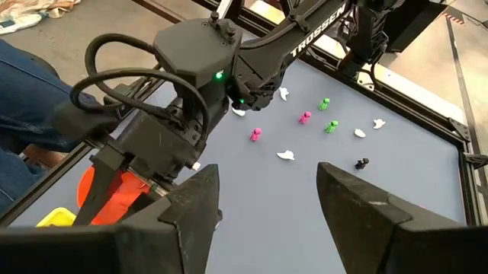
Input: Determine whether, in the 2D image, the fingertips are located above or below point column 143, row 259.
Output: above
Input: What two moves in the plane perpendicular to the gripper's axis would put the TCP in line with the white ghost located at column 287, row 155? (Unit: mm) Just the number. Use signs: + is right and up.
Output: (76, -156)
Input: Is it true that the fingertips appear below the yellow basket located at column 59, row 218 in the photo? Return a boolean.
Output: false
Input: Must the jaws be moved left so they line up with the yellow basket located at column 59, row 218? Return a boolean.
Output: true
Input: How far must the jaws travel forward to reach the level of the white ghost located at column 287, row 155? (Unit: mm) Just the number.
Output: 357
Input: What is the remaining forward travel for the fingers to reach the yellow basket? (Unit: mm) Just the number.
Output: 149
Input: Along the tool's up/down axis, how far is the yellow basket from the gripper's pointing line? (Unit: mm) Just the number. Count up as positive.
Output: -143
